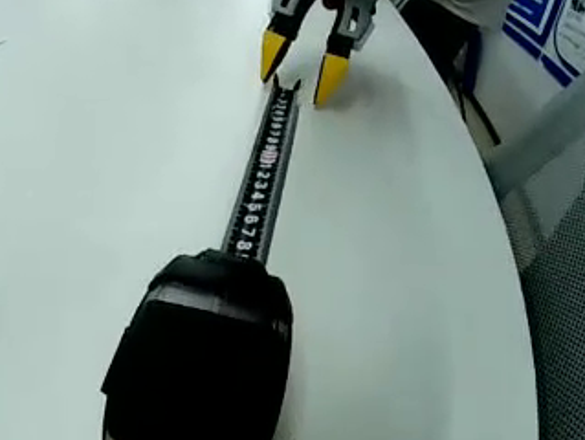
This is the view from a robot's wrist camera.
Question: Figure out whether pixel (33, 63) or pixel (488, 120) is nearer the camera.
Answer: Pixel (33, 63)

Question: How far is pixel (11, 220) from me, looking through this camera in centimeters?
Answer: Roughly 19 cm

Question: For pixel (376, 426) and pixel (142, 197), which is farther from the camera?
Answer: Pixel (142, 197)

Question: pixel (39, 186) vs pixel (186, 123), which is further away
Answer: Pixel (186, 123)

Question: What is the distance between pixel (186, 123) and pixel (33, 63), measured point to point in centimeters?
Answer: Roughly 22 cm

